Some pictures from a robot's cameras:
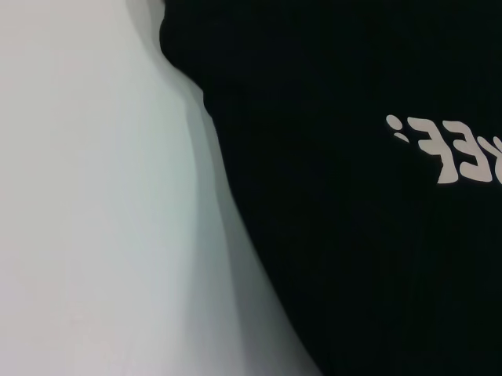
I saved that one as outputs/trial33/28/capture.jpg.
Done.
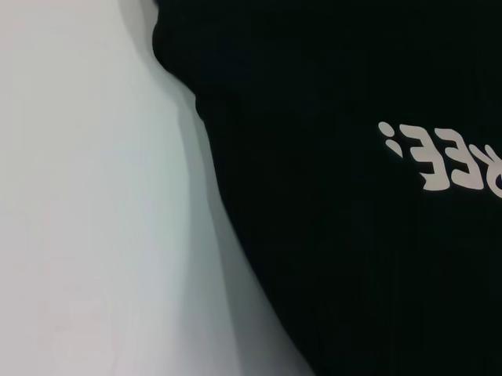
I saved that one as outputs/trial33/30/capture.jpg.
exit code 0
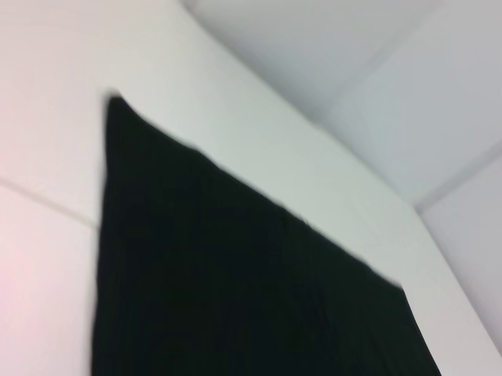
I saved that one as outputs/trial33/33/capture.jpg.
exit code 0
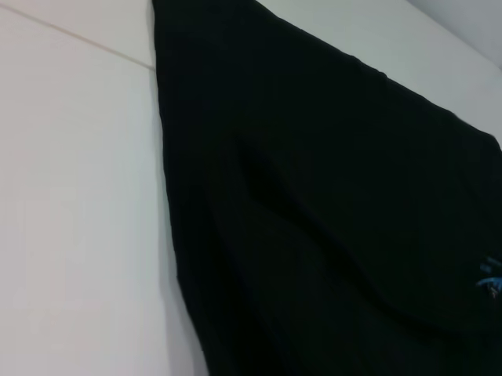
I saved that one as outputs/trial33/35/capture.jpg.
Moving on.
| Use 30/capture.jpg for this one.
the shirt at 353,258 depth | 26 cm |
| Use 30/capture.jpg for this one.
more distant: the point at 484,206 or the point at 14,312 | the point at 484,206 |
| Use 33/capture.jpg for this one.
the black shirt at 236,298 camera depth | 40 cm |
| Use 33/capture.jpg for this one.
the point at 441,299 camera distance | 88 cm |
